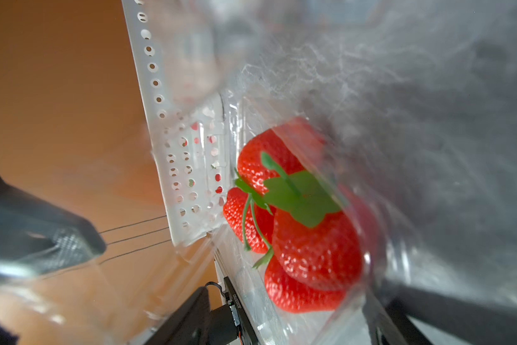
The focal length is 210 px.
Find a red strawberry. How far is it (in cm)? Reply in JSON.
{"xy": [295, 297], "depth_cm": 9.7}
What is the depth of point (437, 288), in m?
0.07
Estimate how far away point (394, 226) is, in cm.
7.8
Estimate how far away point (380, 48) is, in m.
0.07
